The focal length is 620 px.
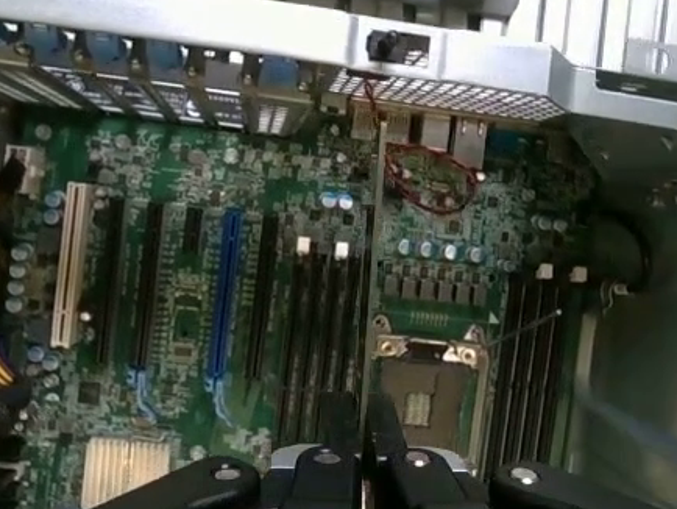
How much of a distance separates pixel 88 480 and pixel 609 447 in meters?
0.28

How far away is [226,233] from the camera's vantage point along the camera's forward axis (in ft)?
1.08

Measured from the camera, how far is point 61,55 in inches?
8.36

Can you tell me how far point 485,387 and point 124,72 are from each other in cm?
26.0

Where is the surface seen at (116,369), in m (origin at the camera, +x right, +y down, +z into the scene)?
(-0.122, 0.063, 0.331)

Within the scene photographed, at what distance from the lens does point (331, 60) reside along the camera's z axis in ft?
0.62

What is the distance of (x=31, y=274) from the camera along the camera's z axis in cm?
32.0

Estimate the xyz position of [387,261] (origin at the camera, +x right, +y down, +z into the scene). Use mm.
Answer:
(27, 4, 349)

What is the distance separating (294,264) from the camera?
338 mm

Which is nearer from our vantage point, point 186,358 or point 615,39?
point 186,358

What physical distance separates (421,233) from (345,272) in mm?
49

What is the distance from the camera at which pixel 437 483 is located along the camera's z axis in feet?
0.34

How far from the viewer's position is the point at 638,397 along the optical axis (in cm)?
31.9

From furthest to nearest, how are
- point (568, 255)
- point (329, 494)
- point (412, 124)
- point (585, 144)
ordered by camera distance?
point (568, 255) → point (412, 124) → point (585, 144) → point (329, 494)

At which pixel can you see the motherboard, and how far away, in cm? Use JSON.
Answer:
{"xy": [202, 325], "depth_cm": 33.7}

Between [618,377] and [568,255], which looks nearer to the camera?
[618,377]

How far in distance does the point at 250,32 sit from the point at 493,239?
21.7 centimetres

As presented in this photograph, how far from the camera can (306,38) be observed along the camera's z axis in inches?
7.34
